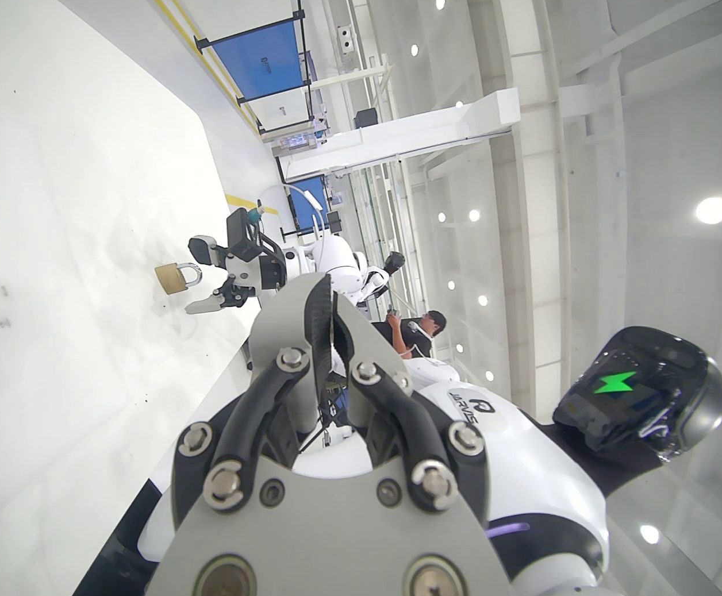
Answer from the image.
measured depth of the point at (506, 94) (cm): 310.7
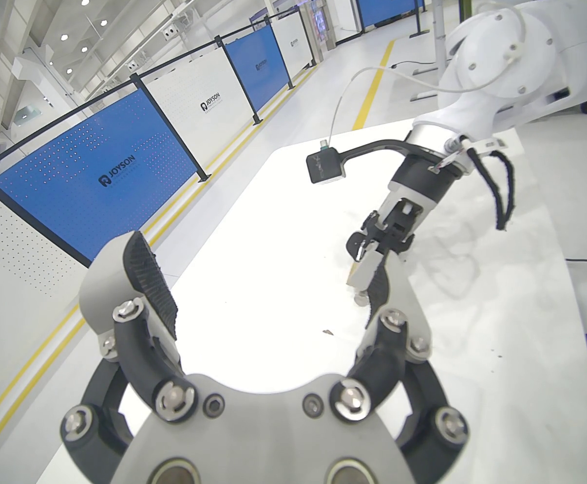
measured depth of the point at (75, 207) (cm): 160.2
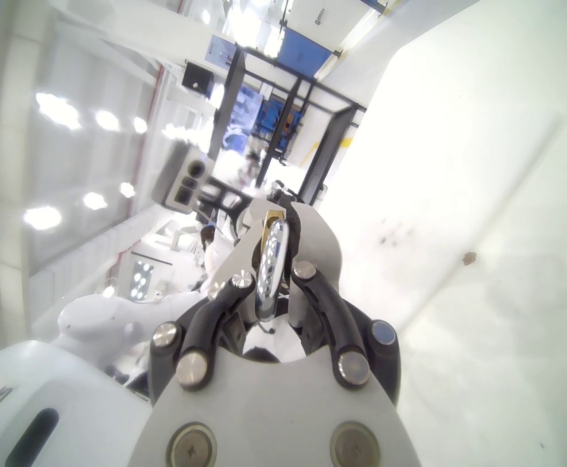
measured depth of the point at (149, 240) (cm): 561.0
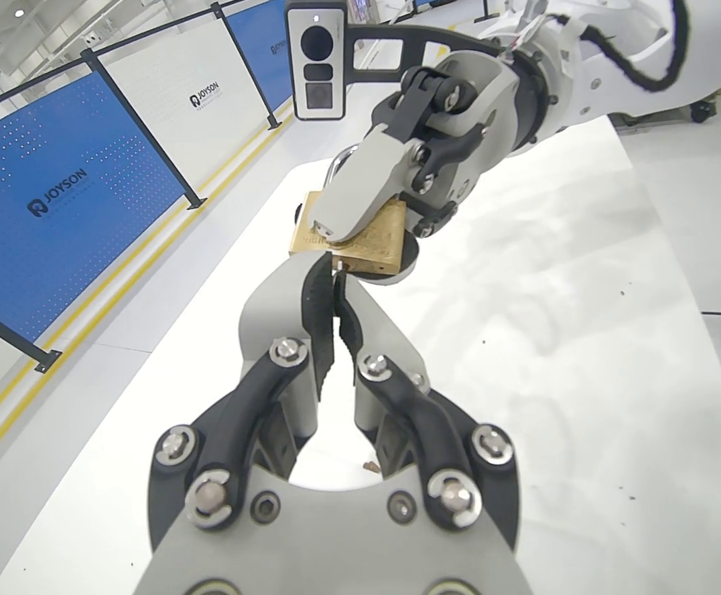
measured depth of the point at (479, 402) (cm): 26.5
